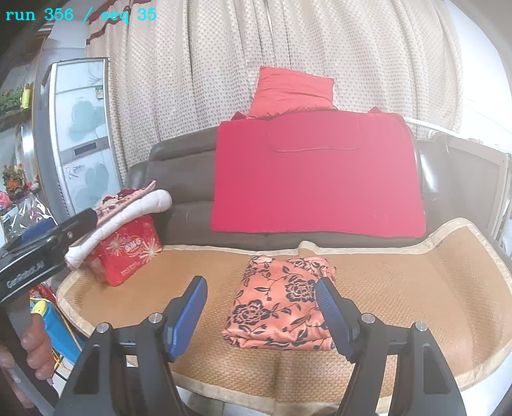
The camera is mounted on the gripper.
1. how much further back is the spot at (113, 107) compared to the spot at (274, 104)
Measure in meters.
0.170 meters
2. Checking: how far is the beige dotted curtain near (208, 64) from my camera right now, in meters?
0.778 meters
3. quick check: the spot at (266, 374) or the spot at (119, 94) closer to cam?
the spot at (266, 374)
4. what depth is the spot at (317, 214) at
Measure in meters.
0.654 meters
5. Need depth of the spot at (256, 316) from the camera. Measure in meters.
0.336 meters
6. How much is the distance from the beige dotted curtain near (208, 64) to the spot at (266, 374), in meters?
1.279 meters
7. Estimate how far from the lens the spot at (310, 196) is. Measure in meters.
0.665 meters
